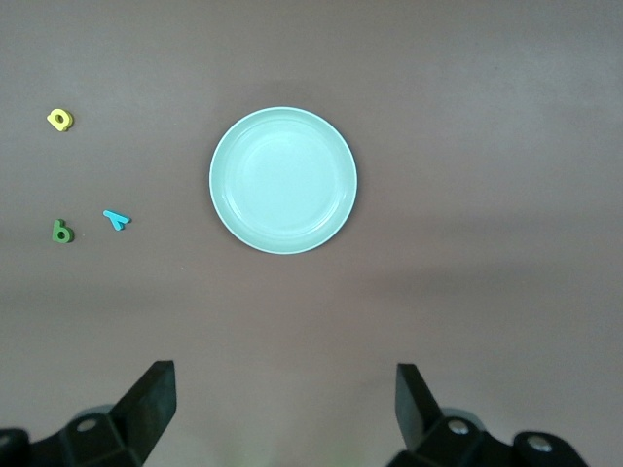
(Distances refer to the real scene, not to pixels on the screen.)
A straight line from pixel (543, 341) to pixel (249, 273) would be 478 millimetres long.
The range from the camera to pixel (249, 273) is 562 millimetres.
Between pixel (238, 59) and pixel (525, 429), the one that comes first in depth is pixel (238, 59).
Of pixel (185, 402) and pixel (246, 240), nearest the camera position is pixel (246, 240).
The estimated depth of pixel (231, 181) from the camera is 521 millimetres.
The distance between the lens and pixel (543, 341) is 597 millimetres.
